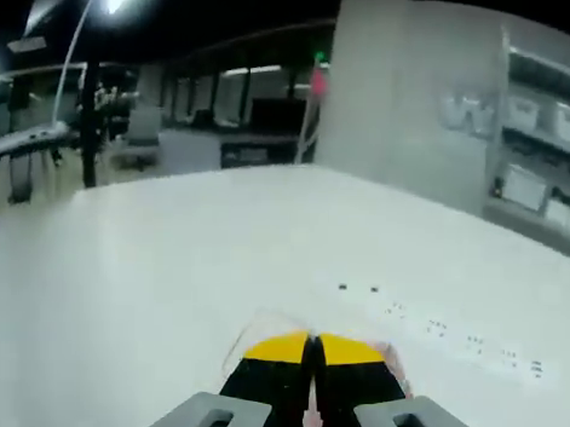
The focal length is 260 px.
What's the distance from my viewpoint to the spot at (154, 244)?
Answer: approx. 28.6 centimeters
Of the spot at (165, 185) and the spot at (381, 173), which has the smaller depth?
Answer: the spot at (165, 185)
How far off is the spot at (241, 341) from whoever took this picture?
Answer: approx. 17.6 centimeters
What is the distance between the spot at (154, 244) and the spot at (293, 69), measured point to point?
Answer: approx. 343.6 centimeters
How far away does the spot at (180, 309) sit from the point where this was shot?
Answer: approx. 19.8 centimeters
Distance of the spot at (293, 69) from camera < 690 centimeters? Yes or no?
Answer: yes
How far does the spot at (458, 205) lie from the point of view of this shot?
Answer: approx. 199.3 centimeters
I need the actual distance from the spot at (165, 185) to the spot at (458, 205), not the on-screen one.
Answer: approx. 237.3 centimeters
